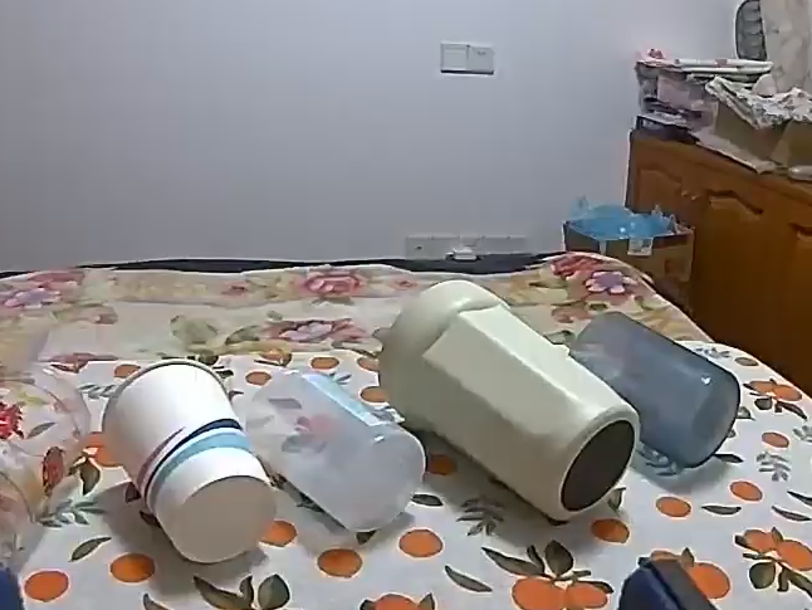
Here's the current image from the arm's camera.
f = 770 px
> From the camera's own point of view, is the blue-grey cup located at x=664, y=391 toward its right or left?
right
> To approach the frosted plastic cup located at x=337, y=448 from the side facing the big cream cup located at x=507, y=398, do I come in from the right or left, in the camera view?
right
> To tow the big cream cup located at x=507, y=398 over to the frosted plastic cup located at x=337, y=448, which way should the robot drag it, left or right?
left
